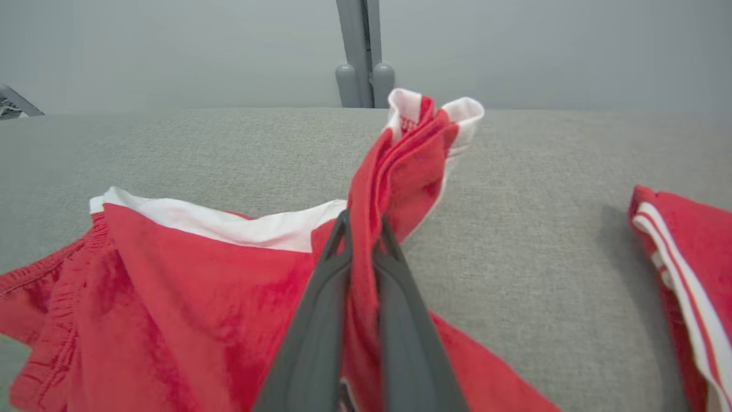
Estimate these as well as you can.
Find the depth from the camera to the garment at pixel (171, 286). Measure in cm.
14.5 centimeters.

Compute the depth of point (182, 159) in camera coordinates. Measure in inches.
I'd say 9.8 inches.

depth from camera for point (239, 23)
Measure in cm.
Roughly 46.3 centimeters from the viewpoint.

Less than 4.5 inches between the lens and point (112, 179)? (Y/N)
N

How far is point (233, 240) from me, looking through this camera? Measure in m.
Roughly 0.169 meters.

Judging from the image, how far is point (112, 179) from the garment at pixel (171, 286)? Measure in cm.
17.2 centimeters

